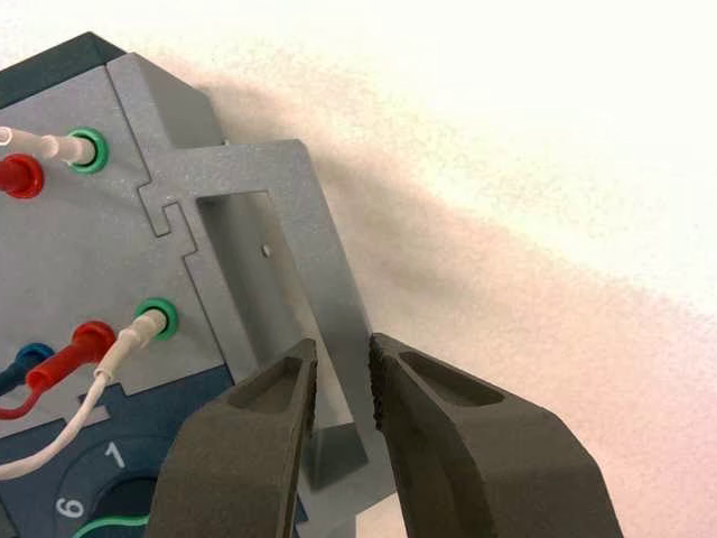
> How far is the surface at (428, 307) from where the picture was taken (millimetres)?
Roughly 166 mm.
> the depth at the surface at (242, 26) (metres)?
Roughly 0.151 m.
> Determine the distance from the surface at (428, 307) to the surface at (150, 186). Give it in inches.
Roughly 3.8 in.
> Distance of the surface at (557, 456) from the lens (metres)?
Roughly 0.075 m.
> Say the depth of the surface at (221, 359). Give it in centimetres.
Roughly 13.4 cm.
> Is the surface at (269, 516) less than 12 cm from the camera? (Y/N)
Y.
